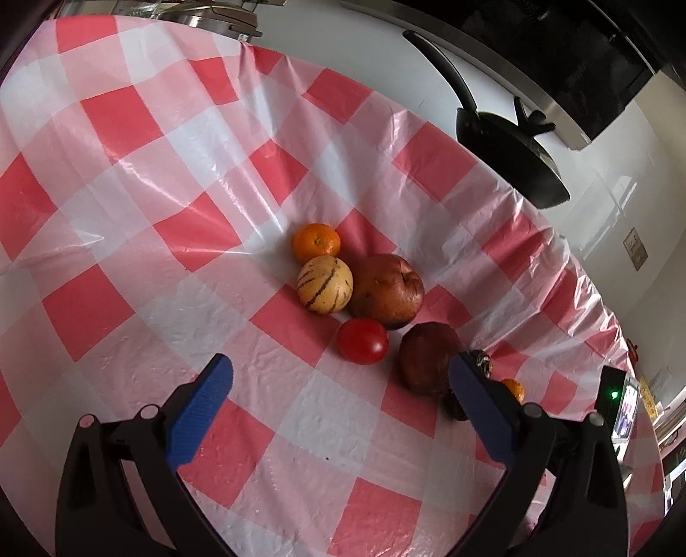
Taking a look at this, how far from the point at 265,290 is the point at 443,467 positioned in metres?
0.20

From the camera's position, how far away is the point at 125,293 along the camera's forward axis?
0.422ft

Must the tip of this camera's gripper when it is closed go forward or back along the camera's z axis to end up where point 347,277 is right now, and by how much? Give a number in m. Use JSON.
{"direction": "forward", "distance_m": 0.068}

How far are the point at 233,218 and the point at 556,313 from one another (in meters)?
0.33

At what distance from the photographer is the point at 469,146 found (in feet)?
1.33

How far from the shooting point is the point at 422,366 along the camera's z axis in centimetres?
18.5

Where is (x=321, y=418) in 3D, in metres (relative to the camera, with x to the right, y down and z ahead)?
(-0.013, 0.084, 0.147)

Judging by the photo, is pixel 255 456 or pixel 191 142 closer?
pixel 255 456

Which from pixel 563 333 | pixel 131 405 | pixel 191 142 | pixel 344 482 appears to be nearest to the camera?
pixel 131 405

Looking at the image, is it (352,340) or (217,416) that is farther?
(352,340)

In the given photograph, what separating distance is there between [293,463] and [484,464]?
179 mm

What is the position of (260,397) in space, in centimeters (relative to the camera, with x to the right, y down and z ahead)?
(-4.7, 6.7, 13.8)

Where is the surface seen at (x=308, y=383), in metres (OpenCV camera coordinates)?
(-0.022, 0.066, 0.162)

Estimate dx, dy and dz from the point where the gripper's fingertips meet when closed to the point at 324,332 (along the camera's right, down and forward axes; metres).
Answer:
(-0.013, 0.004, 0.071)

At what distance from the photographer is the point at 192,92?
145mm

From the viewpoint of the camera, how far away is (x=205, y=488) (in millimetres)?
84

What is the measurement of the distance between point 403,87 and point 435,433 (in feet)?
2.80

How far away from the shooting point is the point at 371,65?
0.62m

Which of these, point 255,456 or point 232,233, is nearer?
point 255,456

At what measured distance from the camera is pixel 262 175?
21.5 centimetres

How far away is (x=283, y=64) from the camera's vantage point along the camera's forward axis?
19.8cm

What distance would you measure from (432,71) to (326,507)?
0.93 meters

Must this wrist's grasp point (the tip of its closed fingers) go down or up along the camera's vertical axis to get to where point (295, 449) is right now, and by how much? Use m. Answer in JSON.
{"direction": "down", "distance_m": 0.058}

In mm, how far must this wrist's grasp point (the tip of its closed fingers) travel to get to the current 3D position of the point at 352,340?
52

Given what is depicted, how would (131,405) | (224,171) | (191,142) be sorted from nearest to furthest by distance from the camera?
1. (131,405)
2. (191,142)
3. (224,171)

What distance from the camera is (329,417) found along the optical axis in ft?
0.49

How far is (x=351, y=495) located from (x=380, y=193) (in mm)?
233
